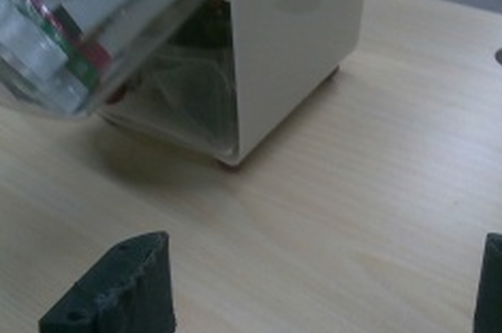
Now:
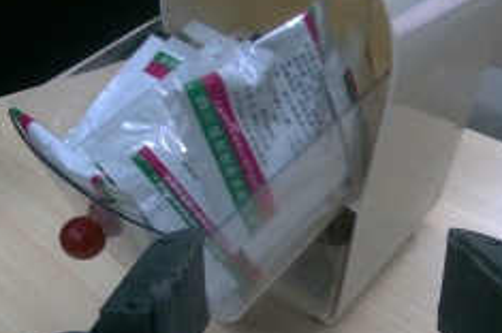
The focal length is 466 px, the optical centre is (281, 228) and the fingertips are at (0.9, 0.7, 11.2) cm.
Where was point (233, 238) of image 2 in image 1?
out of view
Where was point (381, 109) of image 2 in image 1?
out of view
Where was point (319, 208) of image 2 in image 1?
out of view
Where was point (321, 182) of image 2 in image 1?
out of view
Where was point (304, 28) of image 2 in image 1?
out of view
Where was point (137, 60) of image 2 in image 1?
out of view
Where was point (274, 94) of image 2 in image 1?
out of view
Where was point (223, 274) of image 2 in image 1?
[41, 40]
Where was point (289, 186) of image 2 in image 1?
out of view
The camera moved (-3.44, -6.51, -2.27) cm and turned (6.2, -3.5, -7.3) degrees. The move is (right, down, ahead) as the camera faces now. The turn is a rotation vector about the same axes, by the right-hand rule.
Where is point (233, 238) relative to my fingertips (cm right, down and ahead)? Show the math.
In image 1: out of view, so can't triangulate
Depth by eye ≈ 16.9 cm
Right of the camera = (x - centre x) * depth / focal length = (233 - 281) * 16.9 / 466 = -1.7 cm
Down from the camera = (y - centre y) * depth / focal length = (238 - 228) * 16.9 / 466 = 0.4 cm
From the fingertips = (right, down, depth) - fingertips = (-1.7, 0.4, 16.9) - (0.9, 0.7, 11.2) = (-2.6, -0.3, 5.7) cm
Between the fingers? no
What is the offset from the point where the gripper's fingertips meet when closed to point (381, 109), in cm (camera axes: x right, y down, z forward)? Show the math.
In image 1: out of view, so can't triangulate
Depth by eye ≈ 19.3 cm
Right of the camera = (x - centre x) * depth / focal length = (381 - 281) * 19.3 / 466 = 4.1 cm
Down from the camera = (y - centre y) * depth / focal length = (109 - 228) * 19.3 / 466 = -4.9 cm
From the fingertips = (right, down, depth) - fingertips = (4.1, -4.9, 19.3) - (0.9, 0.7, 11.2) = (3.2, -5.6, 8.1) cm
Between the fingers? no
